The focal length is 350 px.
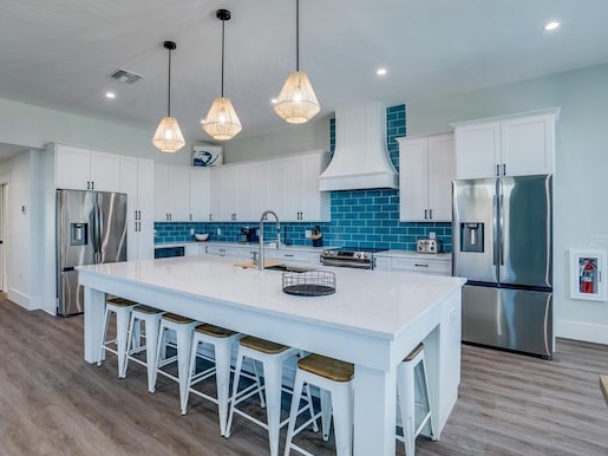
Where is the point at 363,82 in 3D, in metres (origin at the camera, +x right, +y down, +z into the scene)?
(0.66, -1.63, 3.98)

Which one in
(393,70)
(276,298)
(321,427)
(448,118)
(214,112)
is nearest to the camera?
(276,298)

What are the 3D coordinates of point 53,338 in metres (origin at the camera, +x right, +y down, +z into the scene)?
(-2.75, 1.21, 3.81)

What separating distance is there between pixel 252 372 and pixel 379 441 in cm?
154

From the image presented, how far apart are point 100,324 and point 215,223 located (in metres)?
3.97

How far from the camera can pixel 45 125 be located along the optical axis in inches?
189

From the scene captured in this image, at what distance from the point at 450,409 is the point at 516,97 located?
3.43 metres

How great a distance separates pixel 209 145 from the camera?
6735 mm

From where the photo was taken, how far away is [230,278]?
244 cm

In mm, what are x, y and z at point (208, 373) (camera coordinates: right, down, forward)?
(-725, 1104, 2642)

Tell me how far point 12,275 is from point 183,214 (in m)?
2.84

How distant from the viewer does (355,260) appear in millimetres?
4324

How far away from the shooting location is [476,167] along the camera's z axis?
147 inches

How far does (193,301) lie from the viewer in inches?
81.6

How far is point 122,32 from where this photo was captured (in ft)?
9.54

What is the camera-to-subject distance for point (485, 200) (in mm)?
3586

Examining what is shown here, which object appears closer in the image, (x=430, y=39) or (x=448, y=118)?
(x=430, y=39)

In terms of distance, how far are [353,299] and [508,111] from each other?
3461 mm

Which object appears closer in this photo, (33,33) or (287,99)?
(287,99)

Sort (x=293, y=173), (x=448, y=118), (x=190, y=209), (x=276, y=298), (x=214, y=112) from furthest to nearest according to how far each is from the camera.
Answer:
(x=190, y=209) > (x=293, y=173) > (x=448, y=118) > (x=214, y=112) > (x=276, y=298)

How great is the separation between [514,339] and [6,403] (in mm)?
4259

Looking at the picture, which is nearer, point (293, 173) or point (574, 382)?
point (574, 382)

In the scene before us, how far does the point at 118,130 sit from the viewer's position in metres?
5.57
